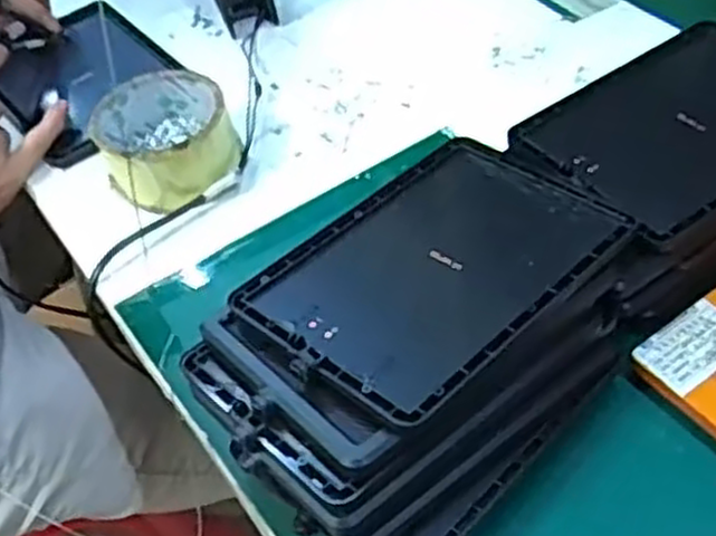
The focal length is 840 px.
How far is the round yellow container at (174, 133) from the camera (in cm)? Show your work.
Endpoints: (106, 167), (226, 109)
True size ≈ 8.6 cm
Apparent size = √((226 − 106)² + (167 − 109)²) = 133 px
Distance from the camera = focal length × true size / apparent size = 840 × 8.6 / 133 = 54.3 cm
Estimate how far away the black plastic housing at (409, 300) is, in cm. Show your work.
Endpoints: (237, 308), (629, 227)
True size ≈ 18.7 cm
Apparent size = √((629 − 237)² + (308 − 227)²) = 400 px
Distance from the camera = focal length × true size / apparent size = 840 × 18.7 / 400 = 39.3 cm
